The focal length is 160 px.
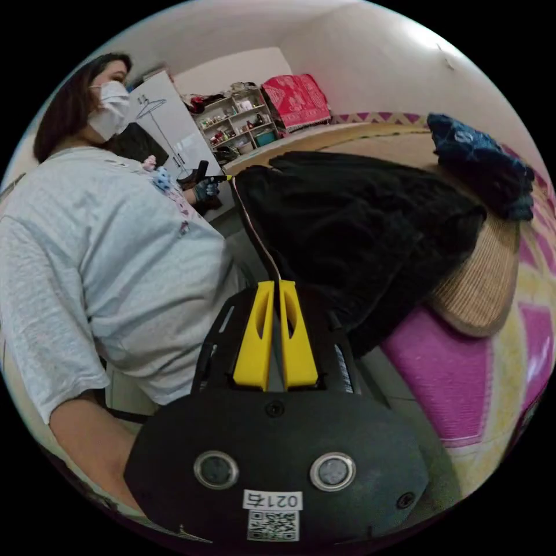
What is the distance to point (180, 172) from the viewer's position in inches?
74.93

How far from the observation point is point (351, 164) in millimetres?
461

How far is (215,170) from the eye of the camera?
82.00 inches

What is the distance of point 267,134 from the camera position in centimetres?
225.7

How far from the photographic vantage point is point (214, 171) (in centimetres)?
207.9

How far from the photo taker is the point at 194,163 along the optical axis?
1890mm

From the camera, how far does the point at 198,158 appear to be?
1867 millimetres

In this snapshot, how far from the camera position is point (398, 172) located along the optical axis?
13.57 inches

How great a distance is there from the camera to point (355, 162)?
1.527 ft
